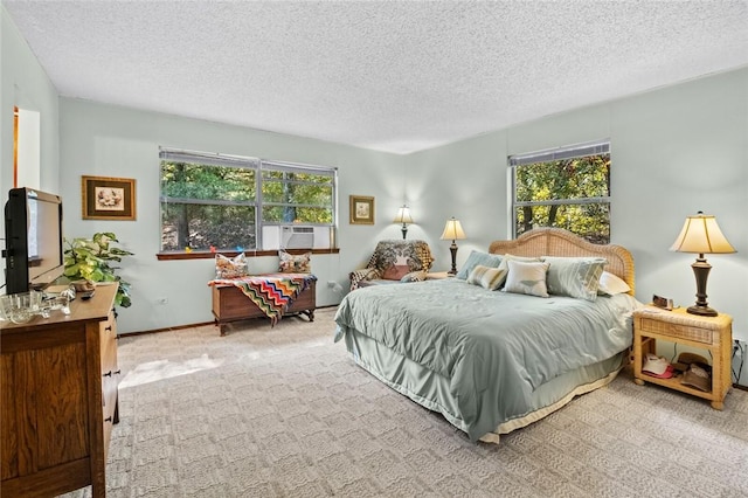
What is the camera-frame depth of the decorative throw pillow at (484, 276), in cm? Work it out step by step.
Edges: (472, 270), (503, 281)
Actual span across the view ≈ 33.4 cm
Apparent span = √((503 - 472)² + (281 - 270)²) = 33 px
Focal length ≈ 360 px
Depth = focal length · actual span / apparent span = 360 · 33.4 / 33 = 364.4 cm
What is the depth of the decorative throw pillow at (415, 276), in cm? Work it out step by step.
Edges: (401, 278), (427, 275)
Actual span across the view ≈ 34.1 cm
Apparent span = √((427 - 401)² + (278 - 275)²) = 26 px
Depth = focal length · actual span / apparent span = 360 · 34.1 / 26 = 472.2 cm
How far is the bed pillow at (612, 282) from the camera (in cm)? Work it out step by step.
Edges: (598, 288), (630, 288)
Actual span across the view ≈ 28.8 cm
Apparent span = 630 - 598 = 32 px
Depth = focal length · actual span / apparent span = 360 · 28.8 / 32 = 324.0 cm
